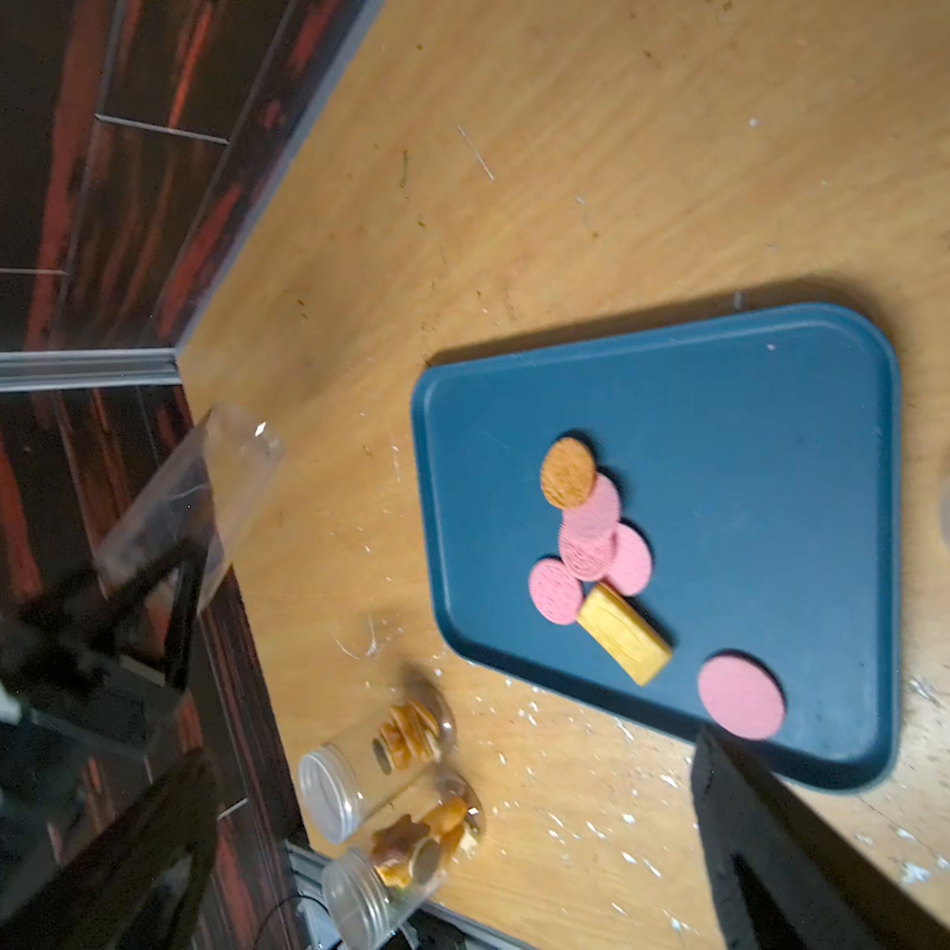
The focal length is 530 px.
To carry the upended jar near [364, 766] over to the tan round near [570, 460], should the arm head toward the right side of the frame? yes
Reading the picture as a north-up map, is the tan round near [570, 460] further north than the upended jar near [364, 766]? yes
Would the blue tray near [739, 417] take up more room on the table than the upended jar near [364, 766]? yes
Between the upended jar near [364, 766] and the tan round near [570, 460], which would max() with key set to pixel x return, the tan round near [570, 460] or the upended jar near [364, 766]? the tan round
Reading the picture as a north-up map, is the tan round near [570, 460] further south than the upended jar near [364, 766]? no
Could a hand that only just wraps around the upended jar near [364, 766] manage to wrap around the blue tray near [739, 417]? no
